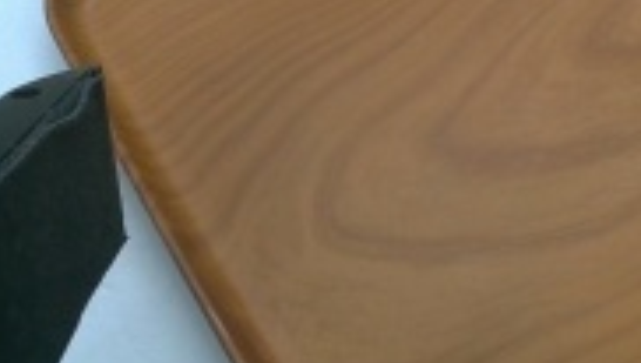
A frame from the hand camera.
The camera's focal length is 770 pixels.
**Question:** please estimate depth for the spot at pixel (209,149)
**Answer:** 21.6 centimetres.

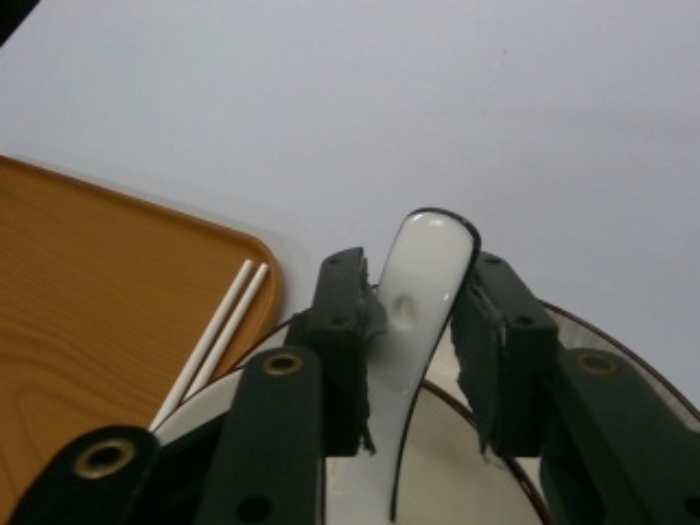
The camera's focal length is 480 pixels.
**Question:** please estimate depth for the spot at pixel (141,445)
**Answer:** 5.8 centimetres.

